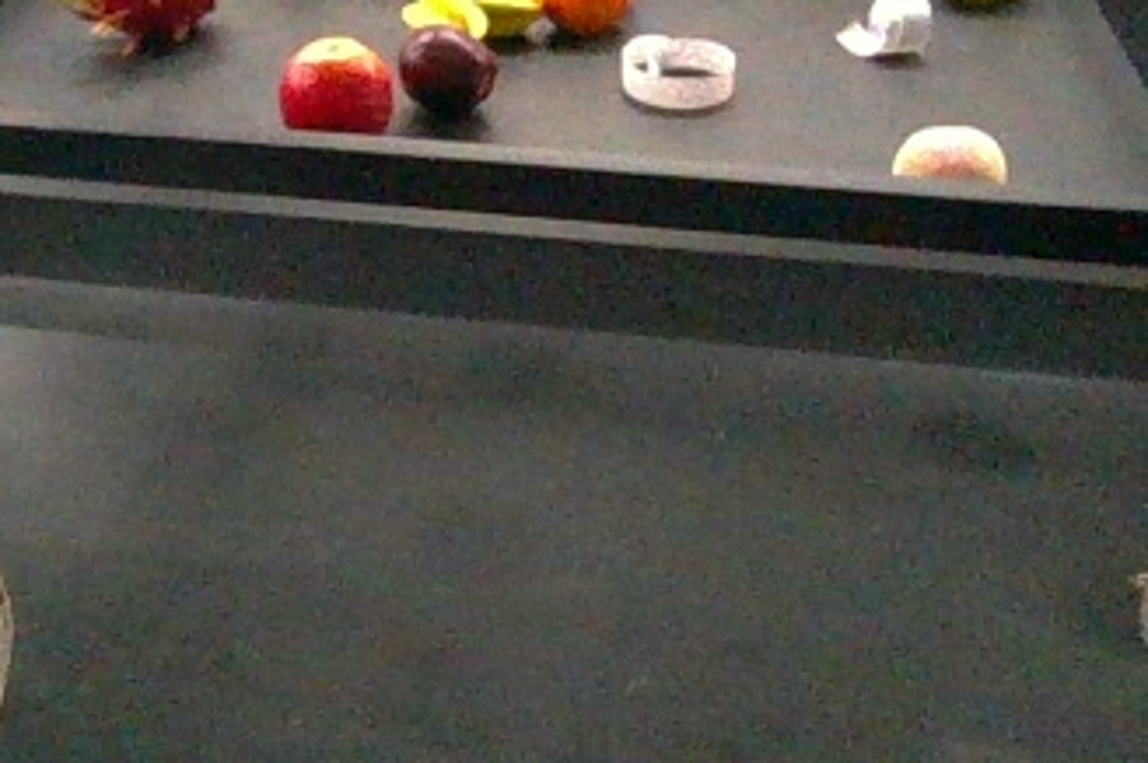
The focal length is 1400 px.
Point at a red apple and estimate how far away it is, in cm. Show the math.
Pixel: (334, 89)
Edges: (281, 84), (393, 84)
Size in pixels = 393 − 281 = 112 px
Actual size ≈ 9.1 cm
Distance from the camera = focal length × actual size ÷ size in pixels = 1400 × 9.1 ÷ 112 = 113.8 cm
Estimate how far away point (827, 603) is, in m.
0.70
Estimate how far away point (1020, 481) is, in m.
0.78
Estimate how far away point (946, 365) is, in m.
0.87
